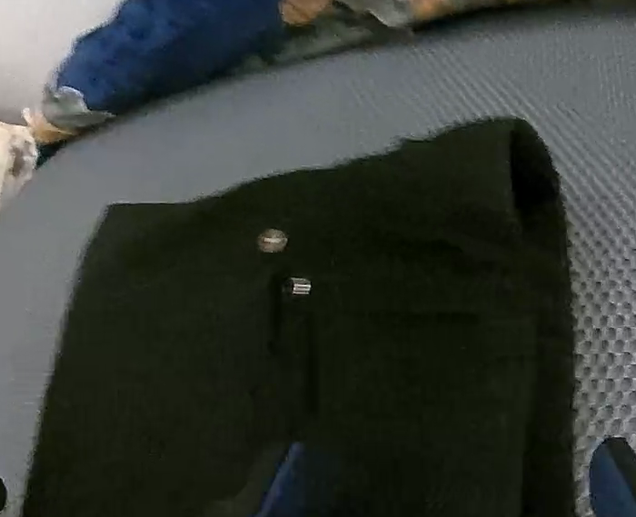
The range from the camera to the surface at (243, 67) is 46 centimetres.
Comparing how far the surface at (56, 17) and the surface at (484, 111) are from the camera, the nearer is the surface at (484, 111).
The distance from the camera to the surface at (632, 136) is 23 centimetres.
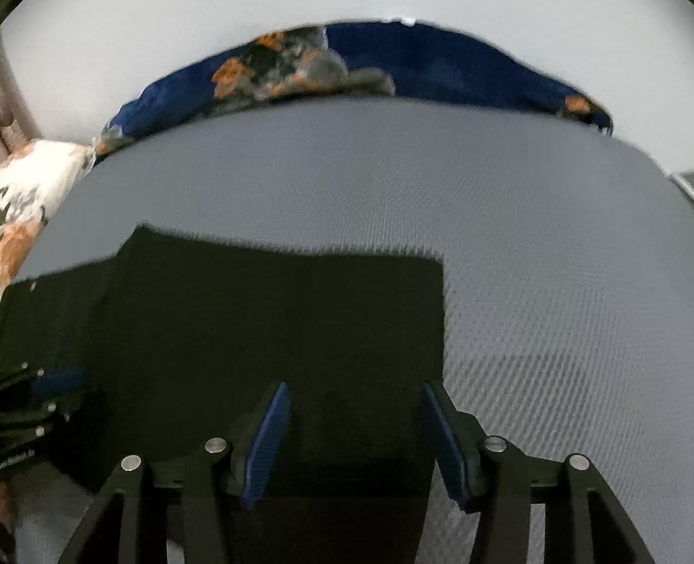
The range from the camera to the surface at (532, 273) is 18 centimetres.
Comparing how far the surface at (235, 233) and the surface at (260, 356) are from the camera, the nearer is the surface at (260, 356).
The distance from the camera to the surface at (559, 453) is 11 centimetres.
